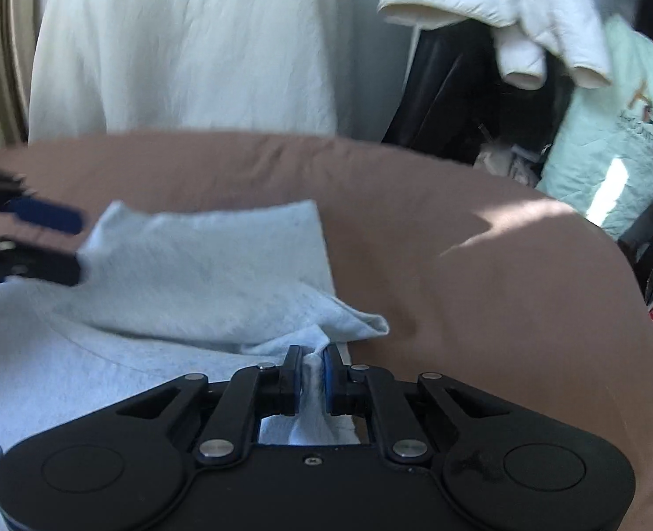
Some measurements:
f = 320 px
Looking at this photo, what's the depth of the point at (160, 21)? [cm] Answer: 43.4 cm
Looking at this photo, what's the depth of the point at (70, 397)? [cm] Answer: 12.5 cm
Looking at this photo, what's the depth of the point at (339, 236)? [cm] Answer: 26.3 cm
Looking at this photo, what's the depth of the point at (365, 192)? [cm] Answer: 31.9 cm
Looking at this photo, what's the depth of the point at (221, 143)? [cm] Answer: 38.1 cm
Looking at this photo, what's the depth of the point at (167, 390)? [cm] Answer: 7.8 cm
